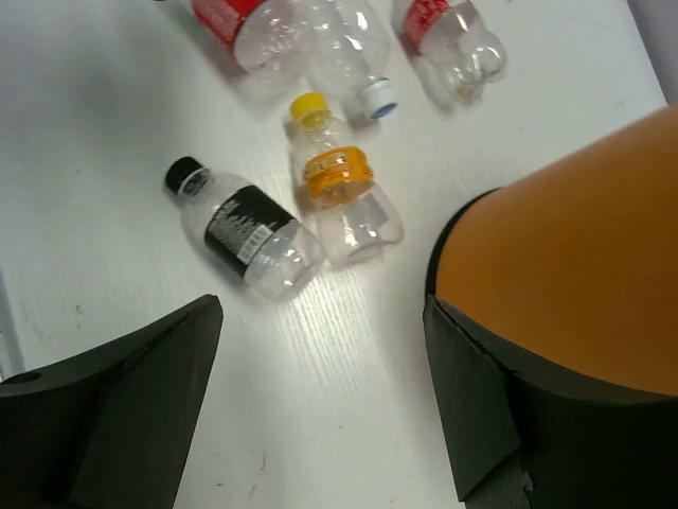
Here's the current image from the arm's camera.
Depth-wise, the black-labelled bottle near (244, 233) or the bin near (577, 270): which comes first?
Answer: The bin.
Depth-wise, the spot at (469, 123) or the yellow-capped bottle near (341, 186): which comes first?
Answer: The yellow-capped bottle near (341, 186).
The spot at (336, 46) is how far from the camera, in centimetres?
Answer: Around 39.7 centimetres.
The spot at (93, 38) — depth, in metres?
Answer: Around 0.345 metres.
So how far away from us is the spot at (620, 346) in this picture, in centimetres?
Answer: Around 19.5 centimetres.
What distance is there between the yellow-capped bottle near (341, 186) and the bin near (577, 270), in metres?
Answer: Around 0.176 metres.
